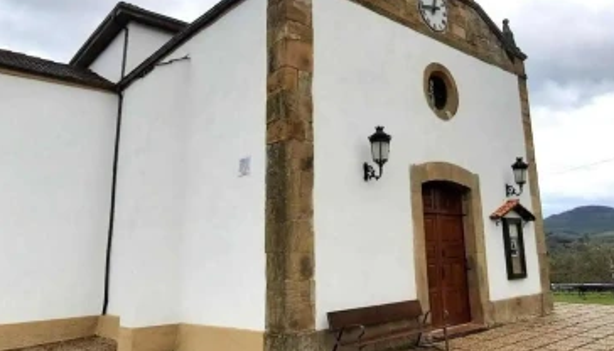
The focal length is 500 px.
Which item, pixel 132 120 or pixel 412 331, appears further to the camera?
pixel 132 120

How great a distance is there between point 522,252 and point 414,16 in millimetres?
4797

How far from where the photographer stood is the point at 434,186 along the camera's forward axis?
8156 mm

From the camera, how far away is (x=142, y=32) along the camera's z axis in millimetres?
10848

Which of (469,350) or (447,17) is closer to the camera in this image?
(469,350)

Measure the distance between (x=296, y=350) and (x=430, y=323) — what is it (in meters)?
2.48

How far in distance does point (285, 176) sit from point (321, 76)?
1.50m

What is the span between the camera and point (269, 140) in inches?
251

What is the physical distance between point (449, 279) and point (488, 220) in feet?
4.79

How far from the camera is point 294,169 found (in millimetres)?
6112

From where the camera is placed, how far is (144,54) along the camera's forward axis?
10.8m

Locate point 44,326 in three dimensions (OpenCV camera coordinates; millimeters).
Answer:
(-4234, 2429, 8951)

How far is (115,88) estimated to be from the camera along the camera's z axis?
33.8 ft

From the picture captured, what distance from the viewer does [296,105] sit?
20.5 feet

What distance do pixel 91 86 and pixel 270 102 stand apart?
201 inches

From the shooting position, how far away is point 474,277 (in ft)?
27.2

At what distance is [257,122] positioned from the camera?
666cm

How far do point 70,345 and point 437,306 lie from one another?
5914 millimetres

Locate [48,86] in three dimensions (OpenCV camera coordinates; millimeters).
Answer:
(-4611, -1638, 9506)

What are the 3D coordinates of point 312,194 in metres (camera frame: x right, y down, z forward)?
(0.10, 0.22, 6.27)

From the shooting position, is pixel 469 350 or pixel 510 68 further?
pixel 510 68
